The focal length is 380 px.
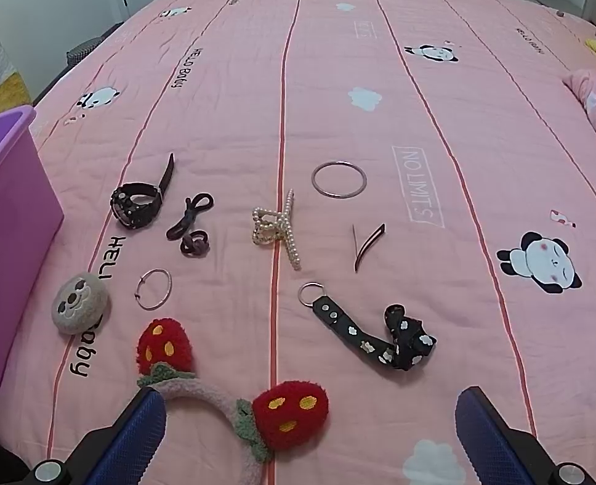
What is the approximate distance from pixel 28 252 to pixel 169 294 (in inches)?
8.70

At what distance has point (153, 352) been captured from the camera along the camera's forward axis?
1.079 feet

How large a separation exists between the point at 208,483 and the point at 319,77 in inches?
27.10

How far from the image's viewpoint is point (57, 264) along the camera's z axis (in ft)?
1.48

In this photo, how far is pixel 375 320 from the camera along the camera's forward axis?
37.0 cm

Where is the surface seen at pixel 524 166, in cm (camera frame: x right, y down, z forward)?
(35.4, -13.3, 51.6)

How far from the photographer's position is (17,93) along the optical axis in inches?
53.61

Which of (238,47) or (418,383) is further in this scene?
(238,47)

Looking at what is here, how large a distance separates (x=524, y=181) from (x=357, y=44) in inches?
20.50

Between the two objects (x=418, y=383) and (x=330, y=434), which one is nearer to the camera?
(x=330, y=434)

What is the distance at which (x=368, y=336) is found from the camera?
1.174ft

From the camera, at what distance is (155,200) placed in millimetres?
483

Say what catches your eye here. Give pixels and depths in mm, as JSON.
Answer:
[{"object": "headband", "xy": [242, 419], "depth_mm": 281}, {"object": "thin hair pin", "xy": [366, 245], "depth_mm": 426}]

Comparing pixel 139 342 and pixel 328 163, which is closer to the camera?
pixel 139 342

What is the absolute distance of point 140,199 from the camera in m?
0.51

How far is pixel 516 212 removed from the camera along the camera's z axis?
17.86 inches

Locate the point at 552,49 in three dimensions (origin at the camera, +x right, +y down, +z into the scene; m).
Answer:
(0.761, -0.632, 0.862)

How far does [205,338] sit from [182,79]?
0.60m
